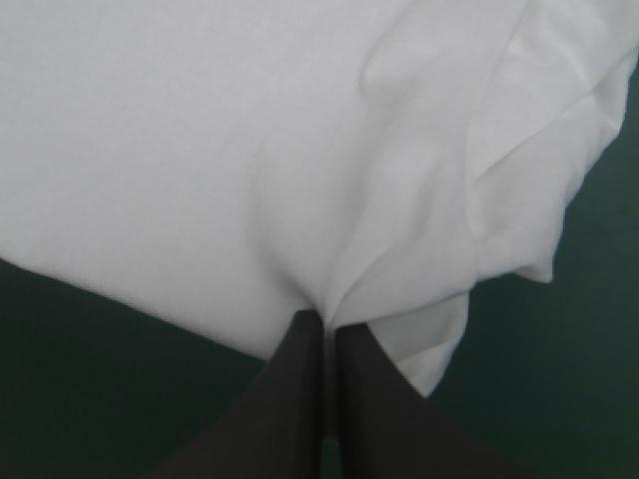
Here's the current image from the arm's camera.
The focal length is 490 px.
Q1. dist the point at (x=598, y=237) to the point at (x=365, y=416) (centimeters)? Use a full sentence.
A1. The Euclidean distance from the point at (x=598, y=237) to the point at (x=365, y=416) measures 16.0 cm.

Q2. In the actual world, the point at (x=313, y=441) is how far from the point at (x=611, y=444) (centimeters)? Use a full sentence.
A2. Between the point at (x=313, y=441) and the point at (x=611, y=444), the distance is 19.7 cm.

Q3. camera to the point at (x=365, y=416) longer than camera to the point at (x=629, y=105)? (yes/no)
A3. no

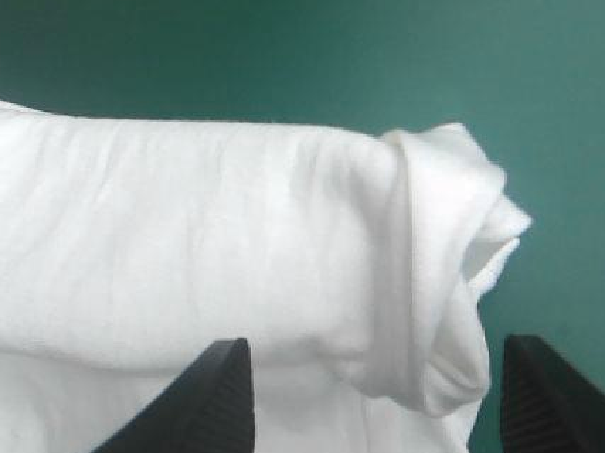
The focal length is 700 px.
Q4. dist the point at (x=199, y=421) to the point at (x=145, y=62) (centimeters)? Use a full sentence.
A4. The Euclidean distance from the point at (x=199, y=421) to the point at (x=145, y=62) measures 16.5 cm.

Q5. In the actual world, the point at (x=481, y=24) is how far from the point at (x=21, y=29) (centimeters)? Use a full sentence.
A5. Between the point at (x=481, y=24) and the point at (x=21, y=29), the distance is 15.1 cm.

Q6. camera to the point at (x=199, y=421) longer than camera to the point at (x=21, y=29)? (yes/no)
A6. no

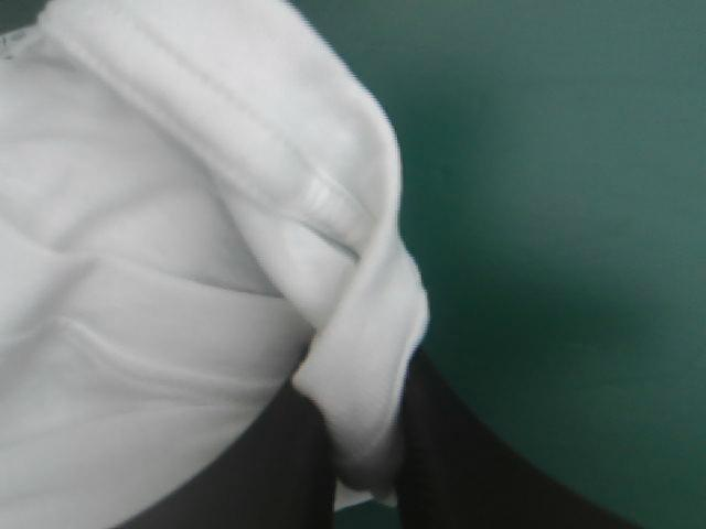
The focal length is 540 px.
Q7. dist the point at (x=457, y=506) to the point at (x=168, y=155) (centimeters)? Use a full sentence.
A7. The Euclidean distance from the point at (x=457, y=506) to the point at (x=168, y=155) measures 8.5 cm.

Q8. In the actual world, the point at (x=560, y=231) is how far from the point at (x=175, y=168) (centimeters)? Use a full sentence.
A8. Between the point at (x=560, y=231) and the point at (x=175, y=168), the distance is 7.8 cm.

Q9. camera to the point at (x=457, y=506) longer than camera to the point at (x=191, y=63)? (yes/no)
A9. no

